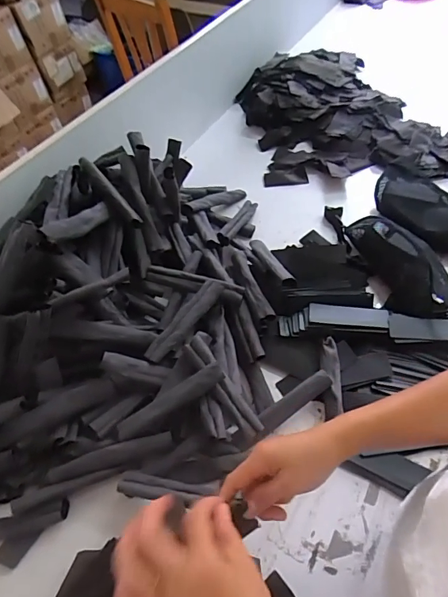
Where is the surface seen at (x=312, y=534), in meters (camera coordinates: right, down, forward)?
(0.131, 0.345, 0.606)

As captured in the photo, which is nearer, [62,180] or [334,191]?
[62,180]

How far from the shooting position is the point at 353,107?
121.3cm

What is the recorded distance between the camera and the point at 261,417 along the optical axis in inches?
27.10

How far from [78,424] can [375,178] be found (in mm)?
944

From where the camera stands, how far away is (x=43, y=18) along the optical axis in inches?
92.19

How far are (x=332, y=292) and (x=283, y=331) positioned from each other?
0.408ft

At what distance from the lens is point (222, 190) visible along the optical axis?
3.546 ft

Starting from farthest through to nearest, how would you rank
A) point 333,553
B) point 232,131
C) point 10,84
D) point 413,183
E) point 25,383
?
point 10,84 → point 232,131 → point 413,183 → point 25,383 → point 333,553

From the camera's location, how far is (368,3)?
177.8cm

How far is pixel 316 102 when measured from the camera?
123.7 centimetres

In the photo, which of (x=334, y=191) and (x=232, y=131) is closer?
(x=334, y=191)

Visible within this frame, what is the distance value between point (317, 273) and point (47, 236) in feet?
1.583

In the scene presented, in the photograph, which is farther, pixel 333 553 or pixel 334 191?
pixel 334 191

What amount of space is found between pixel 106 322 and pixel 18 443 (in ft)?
0.742

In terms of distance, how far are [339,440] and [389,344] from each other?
1.253 feet

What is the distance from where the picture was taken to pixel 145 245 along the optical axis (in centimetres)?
81.2

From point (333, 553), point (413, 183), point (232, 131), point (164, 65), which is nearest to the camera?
point (333, 553)

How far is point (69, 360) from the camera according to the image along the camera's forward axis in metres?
0.763

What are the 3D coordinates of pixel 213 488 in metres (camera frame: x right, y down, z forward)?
(-0.013, 0.284, 0.635)

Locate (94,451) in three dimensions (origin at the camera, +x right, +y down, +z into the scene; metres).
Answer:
(-0.196, 0.235, 0.665)

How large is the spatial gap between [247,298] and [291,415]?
0.234 metres

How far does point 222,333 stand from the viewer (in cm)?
77.7
